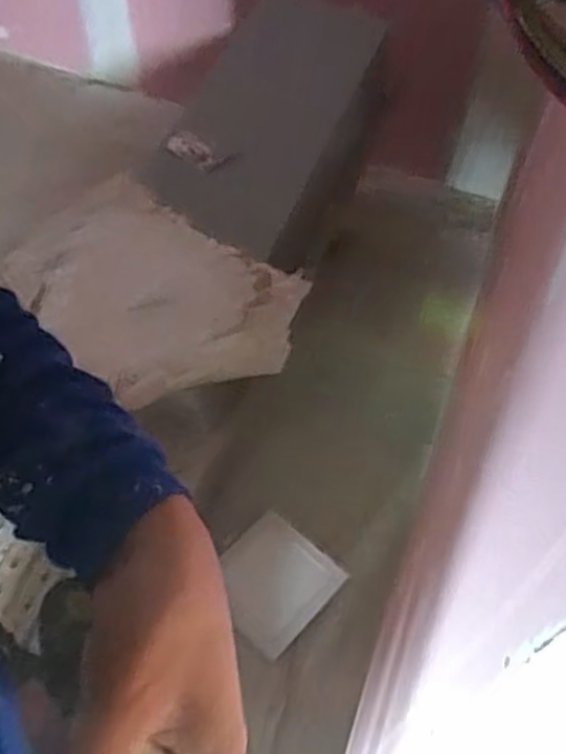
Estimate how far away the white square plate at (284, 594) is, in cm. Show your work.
Endpoints: (313, 543), (235, 628)
True size ≈ 22.9 cm
Apparent size = √((313 − 235)² + (628 − 543)²) = 115 px
Focal length ≈ 690 px
Distance = focal length × true size / apparent size = 690 × 22.9 / 115 = 137.4 cm
